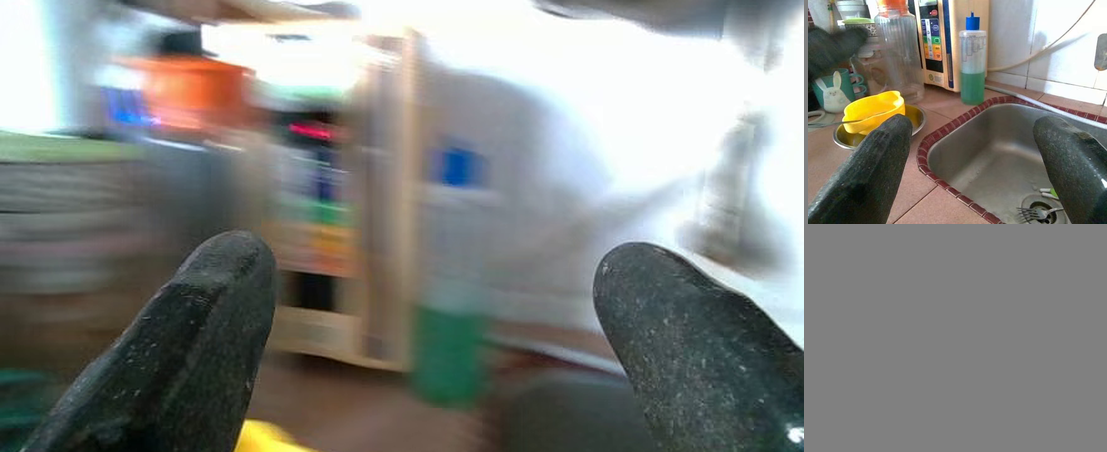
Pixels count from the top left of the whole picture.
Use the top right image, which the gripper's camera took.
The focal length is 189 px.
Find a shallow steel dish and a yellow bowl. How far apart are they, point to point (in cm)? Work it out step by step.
Shallow steel dish: pixel (916, 117), depth ~ 38.6 cm
Yellow bowl: pixel (873, 109), depth ~ 39.2 cm
Offset in the image plane ~ 9.2 cm
Depth offset = 39.2 - 38.6 = 0.6 cm
Total distance = sqrt(offset in the image plane**2 + depth offset**2) = sqrt(9.2**2 + 0.6**2) = 9.2 cm
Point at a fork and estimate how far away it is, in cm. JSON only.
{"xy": [1033, 213], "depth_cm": 37.8}
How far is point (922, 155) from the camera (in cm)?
31.4
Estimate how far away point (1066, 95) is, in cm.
48.5
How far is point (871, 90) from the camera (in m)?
0.493
